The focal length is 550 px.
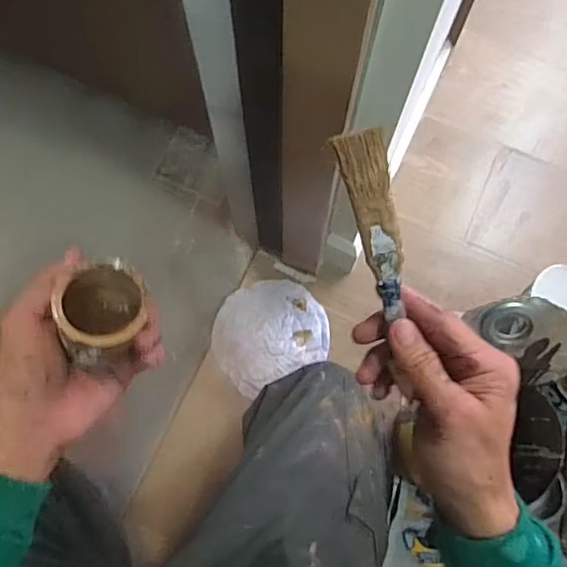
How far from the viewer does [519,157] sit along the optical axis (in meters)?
0.99

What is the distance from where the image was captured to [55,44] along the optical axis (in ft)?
3.14

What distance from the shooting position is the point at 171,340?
3.037 ft

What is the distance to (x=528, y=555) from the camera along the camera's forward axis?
32.2 centimetres

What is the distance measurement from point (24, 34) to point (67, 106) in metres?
0.15

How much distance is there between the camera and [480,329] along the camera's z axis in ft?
2.00

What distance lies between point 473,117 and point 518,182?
5.74 inches

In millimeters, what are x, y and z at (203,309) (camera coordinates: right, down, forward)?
(-133, 43, 936)

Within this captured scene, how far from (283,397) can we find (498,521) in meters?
0.47

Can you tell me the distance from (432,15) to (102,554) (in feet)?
2.05

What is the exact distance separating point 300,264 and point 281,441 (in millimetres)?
315

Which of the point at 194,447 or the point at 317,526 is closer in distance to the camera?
the point at 317,526

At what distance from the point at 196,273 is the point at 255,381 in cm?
21.7

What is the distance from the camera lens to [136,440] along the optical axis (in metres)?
0.87

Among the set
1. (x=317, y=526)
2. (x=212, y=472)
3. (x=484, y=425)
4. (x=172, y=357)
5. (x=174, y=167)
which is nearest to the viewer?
(x=484, y=425)

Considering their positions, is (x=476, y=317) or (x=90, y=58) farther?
(x=90, y=58)

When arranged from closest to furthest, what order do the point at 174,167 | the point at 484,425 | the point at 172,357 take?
1. the point at 484,425
2. the point at 172,357
3. the point at 174,167

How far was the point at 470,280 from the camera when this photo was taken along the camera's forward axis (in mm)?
921

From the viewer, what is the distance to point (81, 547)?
603mm

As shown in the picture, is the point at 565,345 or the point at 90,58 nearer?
the point at 565,345

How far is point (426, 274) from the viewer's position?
935 millimetres

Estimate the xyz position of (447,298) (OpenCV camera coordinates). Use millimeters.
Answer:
(276, 25, 916)

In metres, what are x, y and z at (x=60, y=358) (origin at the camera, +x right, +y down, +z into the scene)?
(-0.150, 0.050, 0.380)
